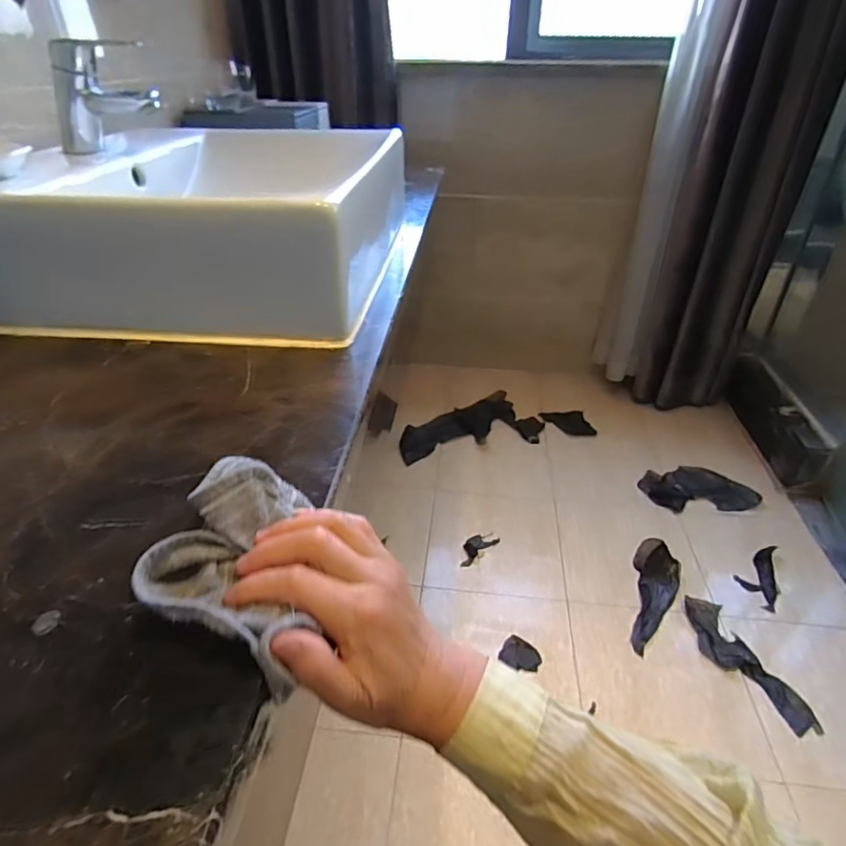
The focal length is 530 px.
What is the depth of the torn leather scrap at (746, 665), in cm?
94.8
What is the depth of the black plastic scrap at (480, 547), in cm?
114.6
